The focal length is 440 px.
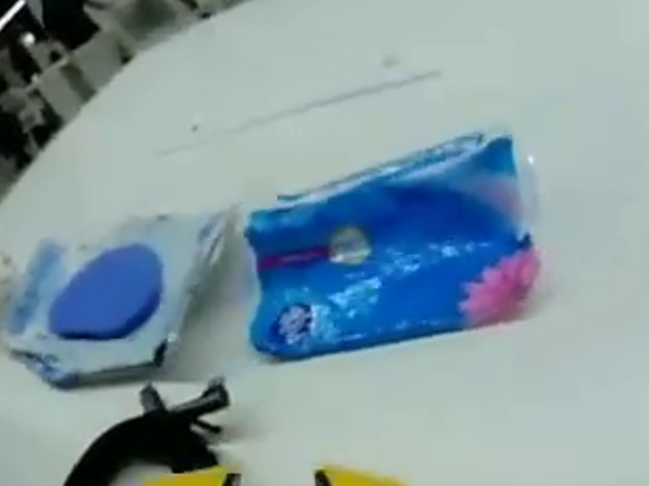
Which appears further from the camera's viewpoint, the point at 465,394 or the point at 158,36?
the point at 158,36

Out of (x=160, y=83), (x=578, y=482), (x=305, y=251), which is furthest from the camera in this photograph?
(x=160, y=83)

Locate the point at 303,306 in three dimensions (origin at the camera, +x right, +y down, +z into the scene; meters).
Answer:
(-0.009, 0.027, 0.193)

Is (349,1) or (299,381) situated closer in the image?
(299,381)

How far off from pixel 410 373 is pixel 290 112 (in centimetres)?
26.2

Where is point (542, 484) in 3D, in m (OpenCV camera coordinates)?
(0.073, 0.075, 0.116)

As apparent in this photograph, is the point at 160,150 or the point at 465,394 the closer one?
the point at 465,394

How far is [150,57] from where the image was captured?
0.90 m

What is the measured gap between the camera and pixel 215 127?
409 mm

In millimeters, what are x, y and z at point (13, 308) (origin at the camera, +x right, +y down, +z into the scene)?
(-243, 50, 288)

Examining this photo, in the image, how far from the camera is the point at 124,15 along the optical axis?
2.33 meters

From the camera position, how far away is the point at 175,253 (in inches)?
10.33

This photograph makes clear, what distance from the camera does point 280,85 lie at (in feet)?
1.37

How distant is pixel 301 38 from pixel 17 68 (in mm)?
4615

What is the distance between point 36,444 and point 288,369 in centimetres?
17.2

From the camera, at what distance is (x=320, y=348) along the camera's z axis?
0.595 ft

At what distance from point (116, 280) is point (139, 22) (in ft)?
8.96

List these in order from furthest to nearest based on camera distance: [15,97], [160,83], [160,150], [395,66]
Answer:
[15,97] → [160,83] → [160,150] → [395,66]

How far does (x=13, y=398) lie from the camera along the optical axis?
0.819 feet

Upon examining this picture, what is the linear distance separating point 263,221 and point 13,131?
4679 mm

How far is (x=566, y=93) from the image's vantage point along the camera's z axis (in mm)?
240

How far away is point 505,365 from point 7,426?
0.30 m

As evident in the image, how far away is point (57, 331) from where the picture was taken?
10.21 inches
